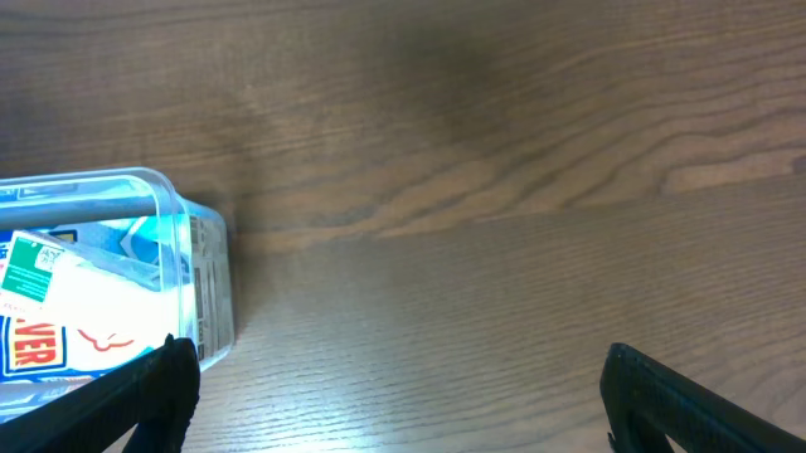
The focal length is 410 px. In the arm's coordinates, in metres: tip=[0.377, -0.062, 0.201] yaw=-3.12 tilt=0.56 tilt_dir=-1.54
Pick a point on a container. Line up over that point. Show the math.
Container: pixel (113, 209)
Spot straight below the gripper: (402, 308)
Offset right in the image ~ -0.192 m
Offset up in the image ~ 0.066 m
Image right, in the arm's axes = (cos(yaw), sin(yaw)) = (cos(-3.12), sin(-3.12)) = (-1.000, -0.022)
Image up, in the arm's axes = (-sin(yaw), cos(yaw)) = (0.022, -1.000)
Move = offset right * image right + offset up * image up = -0.192 * (-1.000, -0.022) + 0.066 * (0.022, -1.000) = (0.193, -0.062) m
Goal = tip + move = (0.377, -0.062) + (0.193, -0.062) = (0.570, -0.124) m
Distance to move = sqrt(0.193**2 + (-0.062)**2) = 0.203 m
Lined up before moving (within 0.02 m)? 0.203 >= 0.02, so no
